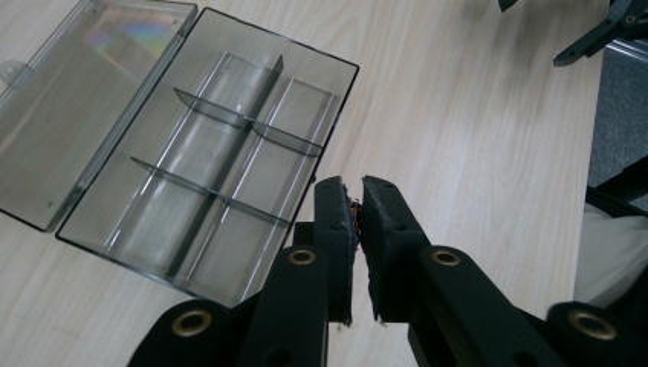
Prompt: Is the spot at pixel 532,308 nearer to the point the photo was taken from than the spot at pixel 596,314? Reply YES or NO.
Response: NO.

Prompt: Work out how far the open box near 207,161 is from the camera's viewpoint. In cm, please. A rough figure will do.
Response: 25

